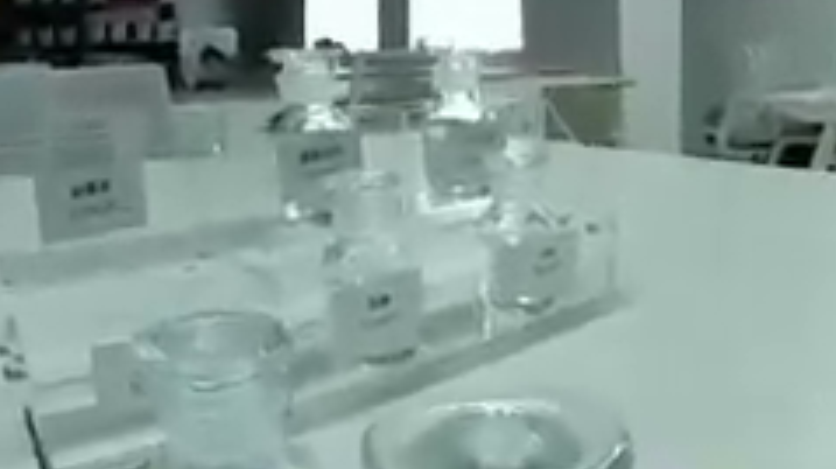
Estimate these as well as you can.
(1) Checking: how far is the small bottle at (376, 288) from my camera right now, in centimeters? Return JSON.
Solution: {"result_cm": 33.1}
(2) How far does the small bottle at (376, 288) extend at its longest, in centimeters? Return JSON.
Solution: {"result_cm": 8.9}
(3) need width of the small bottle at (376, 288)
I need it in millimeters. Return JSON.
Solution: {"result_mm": 44}
